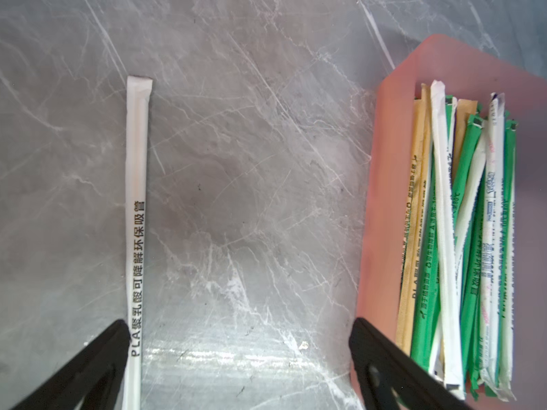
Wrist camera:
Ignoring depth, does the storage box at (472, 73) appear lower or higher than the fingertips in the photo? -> higher
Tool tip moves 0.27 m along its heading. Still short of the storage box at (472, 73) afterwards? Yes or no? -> no
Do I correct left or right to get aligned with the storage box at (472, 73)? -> right
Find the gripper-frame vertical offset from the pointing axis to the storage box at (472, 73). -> 0.091 m up
